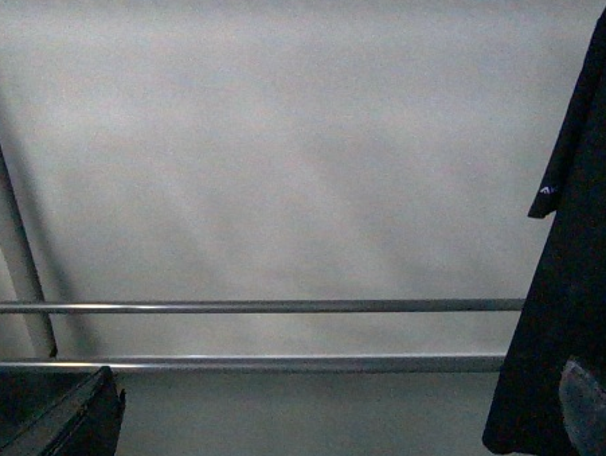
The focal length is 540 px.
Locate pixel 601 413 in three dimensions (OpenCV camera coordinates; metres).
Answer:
(0.049, 0.030, 0.087)

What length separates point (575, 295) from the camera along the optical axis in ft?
2.454

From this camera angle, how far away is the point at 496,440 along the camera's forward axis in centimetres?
89.5

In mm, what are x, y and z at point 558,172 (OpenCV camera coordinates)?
(338, -72, 722)

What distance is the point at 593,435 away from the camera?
8.9cm

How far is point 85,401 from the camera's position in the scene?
0.270 feet

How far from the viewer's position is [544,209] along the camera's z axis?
0.744 meters

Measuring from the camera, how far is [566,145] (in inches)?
27.90

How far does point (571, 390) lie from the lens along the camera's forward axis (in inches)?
3.81

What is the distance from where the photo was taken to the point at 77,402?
8.2cm

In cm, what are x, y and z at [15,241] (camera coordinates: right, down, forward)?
(-81.0, 3.8, 147.1)

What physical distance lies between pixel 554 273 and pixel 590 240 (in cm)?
6.7

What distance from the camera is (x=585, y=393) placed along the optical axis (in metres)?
0.092
